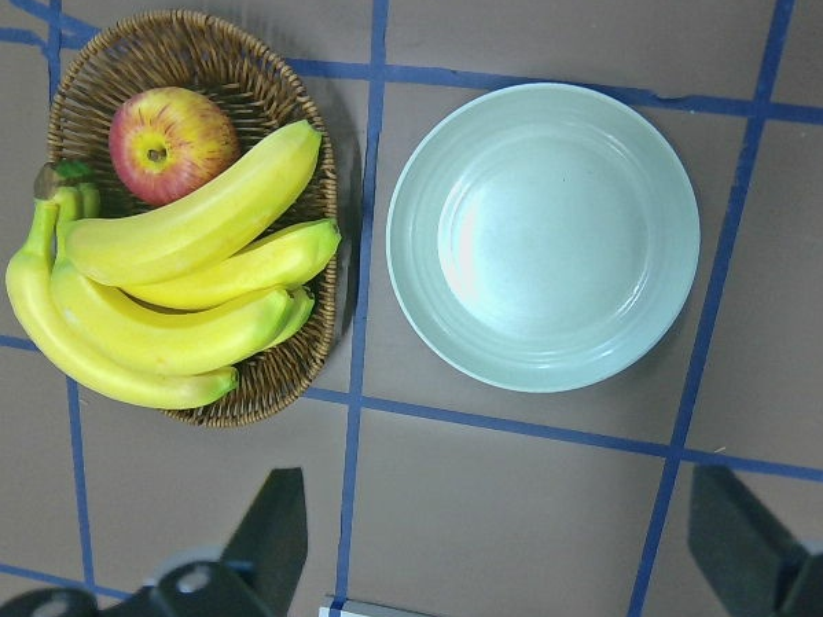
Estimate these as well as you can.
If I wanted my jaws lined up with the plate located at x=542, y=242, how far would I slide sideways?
4.2 cm to the right, roughly.
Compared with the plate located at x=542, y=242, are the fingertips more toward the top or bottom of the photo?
The fingertips are nearer the bottom of the photo than the plate located at x=542, y=242.
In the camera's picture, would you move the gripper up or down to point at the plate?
Camera frame says up.
